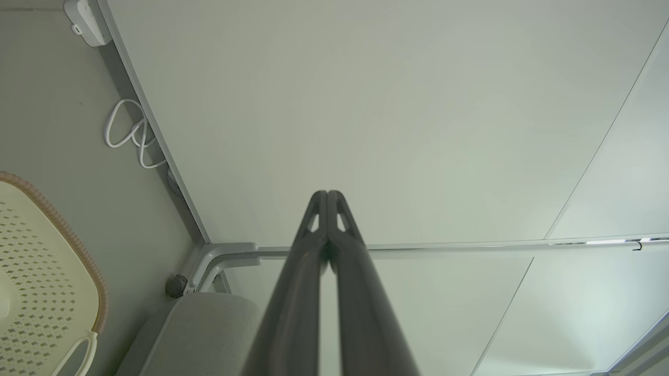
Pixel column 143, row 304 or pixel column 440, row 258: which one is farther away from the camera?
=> pixel column 440, row 258
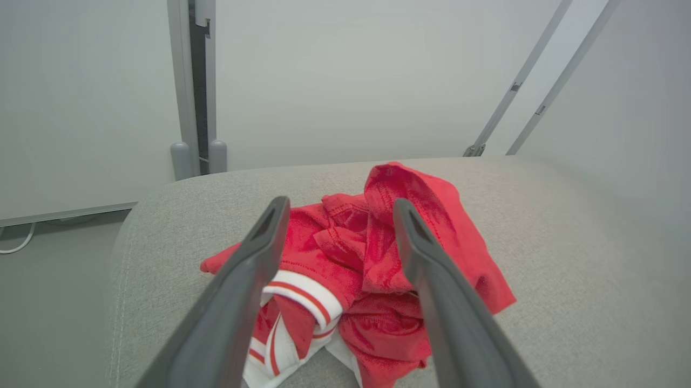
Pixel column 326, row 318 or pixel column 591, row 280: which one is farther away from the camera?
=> pixel column 591, row 280
